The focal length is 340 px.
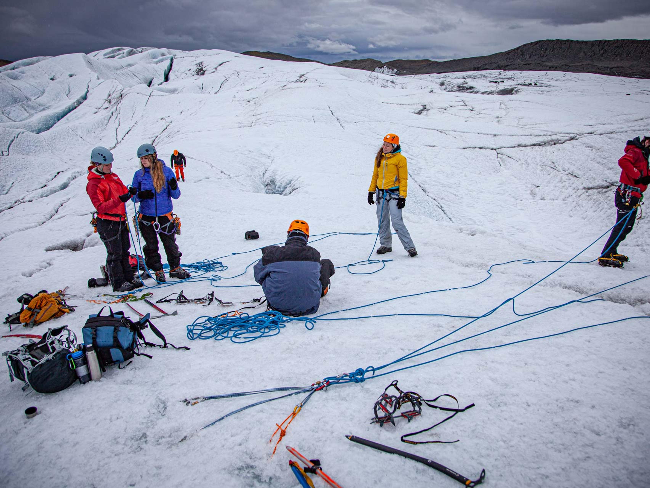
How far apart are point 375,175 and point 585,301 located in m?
3.57

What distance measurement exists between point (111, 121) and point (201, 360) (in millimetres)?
20649

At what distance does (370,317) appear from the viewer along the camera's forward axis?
4.02 meters

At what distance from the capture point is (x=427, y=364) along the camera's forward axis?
3.04 meters

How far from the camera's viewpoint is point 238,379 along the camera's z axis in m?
2.88

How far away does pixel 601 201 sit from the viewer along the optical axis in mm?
9121

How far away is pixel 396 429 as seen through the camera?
230 centimetres

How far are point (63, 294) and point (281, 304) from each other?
329cm

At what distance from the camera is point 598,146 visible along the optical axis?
10908 millimetres

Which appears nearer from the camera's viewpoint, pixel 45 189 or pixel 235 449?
pixel 235 449

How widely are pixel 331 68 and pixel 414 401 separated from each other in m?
27.4

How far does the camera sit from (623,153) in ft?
33.5

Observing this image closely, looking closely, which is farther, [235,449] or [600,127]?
[600,127]

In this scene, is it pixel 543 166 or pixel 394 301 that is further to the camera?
pixel 543 166

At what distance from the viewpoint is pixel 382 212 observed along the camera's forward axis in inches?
241

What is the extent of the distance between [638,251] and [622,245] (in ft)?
1.05

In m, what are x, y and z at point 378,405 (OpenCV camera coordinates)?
(0.38, 1.16, 2.44)

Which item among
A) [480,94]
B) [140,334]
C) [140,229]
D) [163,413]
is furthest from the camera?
[480,94]

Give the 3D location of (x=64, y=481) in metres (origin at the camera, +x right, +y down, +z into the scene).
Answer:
(-1.52, 1.38, 2.02)

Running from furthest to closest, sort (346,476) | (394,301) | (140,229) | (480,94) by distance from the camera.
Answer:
(480,94)
(140,229)
(394,301)
(346,476)

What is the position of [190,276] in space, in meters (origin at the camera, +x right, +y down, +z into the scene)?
(-2.22, 0.54, 5.71)

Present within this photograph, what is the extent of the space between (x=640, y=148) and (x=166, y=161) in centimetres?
1161

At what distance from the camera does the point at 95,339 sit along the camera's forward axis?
9.50ft
